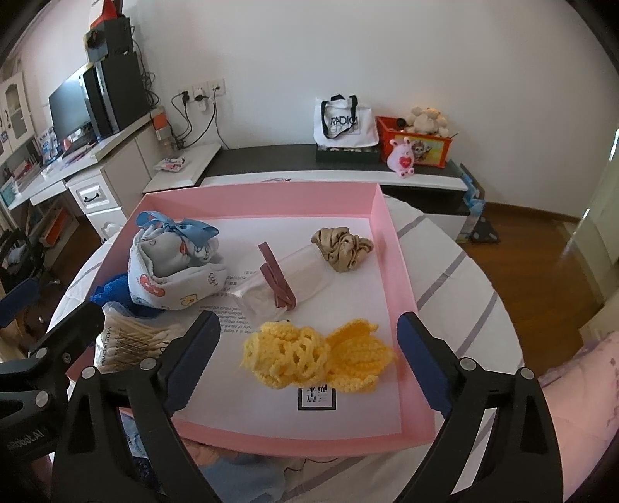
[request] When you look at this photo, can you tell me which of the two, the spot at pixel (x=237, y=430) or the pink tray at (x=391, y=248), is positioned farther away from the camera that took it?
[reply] The pink tray at (x=391, y=248).
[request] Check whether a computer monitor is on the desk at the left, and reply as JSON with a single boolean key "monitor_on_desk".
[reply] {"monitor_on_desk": true}
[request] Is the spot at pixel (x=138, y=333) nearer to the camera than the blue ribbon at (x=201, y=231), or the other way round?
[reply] The spot at pixel (x=138, y=333).
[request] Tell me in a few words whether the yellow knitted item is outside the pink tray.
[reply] No, it's inside the tray.
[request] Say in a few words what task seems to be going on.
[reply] Sorting small items in a tray
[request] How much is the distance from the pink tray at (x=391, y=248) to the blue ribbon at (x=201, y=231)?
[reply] 16.5 centimeters.
